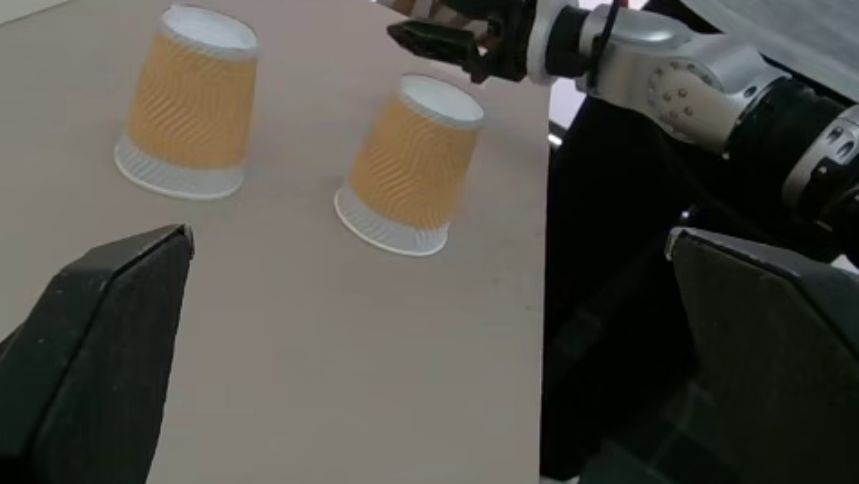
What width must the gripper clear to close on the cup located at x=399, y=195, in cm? Approx. 6.0 centimetres
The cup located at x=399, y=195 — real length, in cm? Approx. 10.1 centimetres
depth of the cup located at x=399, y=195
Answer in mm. Approx. 402 millimetres
